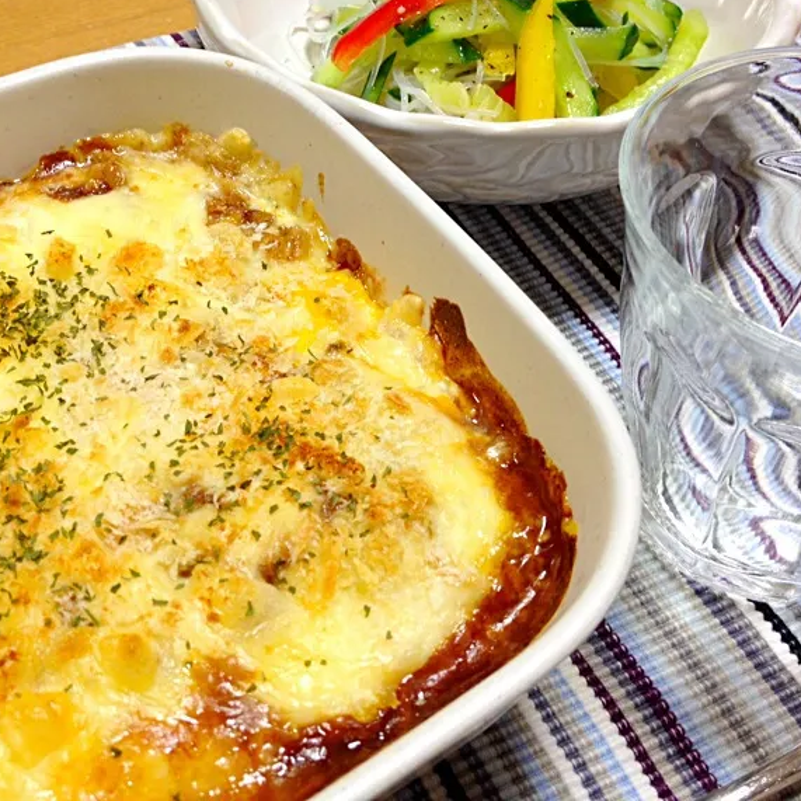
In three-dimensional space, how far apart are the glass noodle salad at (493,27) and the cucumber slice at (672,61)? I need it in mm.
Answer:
47 millimetres
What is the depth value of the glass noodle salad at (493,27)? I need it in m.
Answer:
0.42 metres
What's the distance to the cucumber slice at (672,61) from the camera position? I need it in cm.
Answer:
42 centimetres
